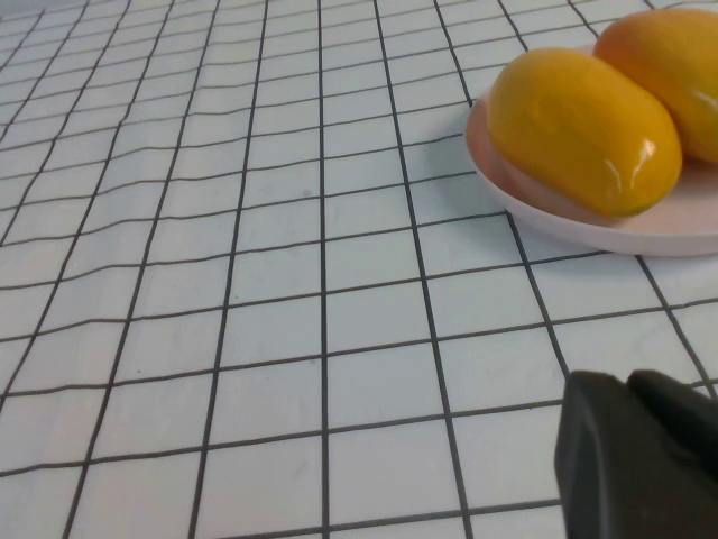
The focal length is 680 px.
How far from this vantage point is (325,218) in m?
0.362

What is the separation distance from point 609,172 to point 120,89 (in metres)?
0.382

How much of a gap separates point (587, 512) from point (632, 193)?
0.263 meters

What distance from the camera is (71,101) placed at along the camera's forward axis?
519mm

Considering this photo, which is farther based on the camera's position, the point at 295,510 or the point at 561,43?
the point at 561,43

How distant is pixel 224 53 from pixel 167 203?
19.7 centimetres

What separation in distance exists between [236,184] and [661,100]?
0.751ft

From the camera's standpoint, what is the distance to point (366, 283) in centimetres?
32.0

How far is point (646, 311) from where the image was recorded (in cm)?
28.0

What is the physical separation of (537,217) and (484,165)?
0.051 metres

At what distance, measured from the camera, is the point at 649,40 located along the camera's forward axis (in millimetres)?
326

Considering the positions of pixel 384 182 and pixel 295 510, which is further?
pixel 384 182

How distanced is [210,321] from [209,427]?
0.061 m

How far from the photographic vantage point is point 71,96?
1.731 ft

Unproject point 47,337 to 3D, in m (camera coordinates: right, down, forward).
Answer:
(-0.147, 0.028, 0.327)

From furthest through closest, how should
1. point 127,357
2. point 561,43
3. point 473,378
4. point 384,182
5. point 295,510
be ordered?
point 561,43 → point 384,182 → point 127,357 → point 473,378 → point 295,510

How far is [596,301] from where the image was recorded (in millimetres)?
288

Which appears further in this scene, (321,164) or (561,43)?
(561,43)

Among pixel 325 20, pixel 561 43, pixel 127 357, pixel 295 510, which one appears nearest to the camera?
pixel 295 510

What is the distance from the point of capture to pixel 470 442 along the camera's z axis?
0.813ft

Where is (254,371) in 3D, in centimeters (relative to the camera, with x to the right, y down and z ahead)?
(-4.3, 4.0, 29.0)

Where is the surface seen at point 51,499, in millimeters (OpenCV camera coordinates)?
(-115, 84, 260)

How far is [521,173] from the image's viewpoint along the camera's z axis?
33.9 cm
